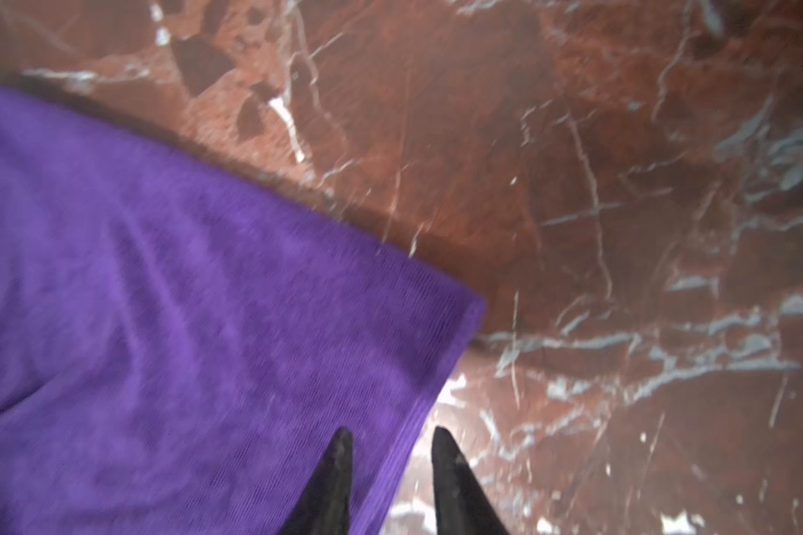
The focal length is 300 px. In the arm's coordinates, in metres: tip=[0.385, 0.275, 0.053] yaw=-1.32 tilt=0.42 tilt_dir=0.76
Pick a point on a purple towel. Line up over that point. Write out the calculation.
Purple towel: at (195, 326)
Where the gripper would land: (402, 387)
Error right in the image ≈ -0.094 m
Error up in the image ≈ 0.022 m
Image right, in the arm's axes = (cos(yaw), sin(yaw)) = (cos(-1.32), sin(-1.32)) = (0.248, -0.969)
Image up, in the arm's axes = (-sin(yaw), cos(yaw)) = (0.969, 0.248)
Move = error right × image right + error up × image up = -0.094 × (0.248, -0.969) + 0.022 × (0.969, 0.248) = (-0.002, 0.097) m
Target = tip + move = (0.385, 0.275) + (-0.002, 0.097) = (0.383, 0.372) m
Distance to move = √((-0.002)² + 0.097²) = 0.097 m
Lined up to begin with (within 0.02 m)? 0.097 ≥ 0.02, so no
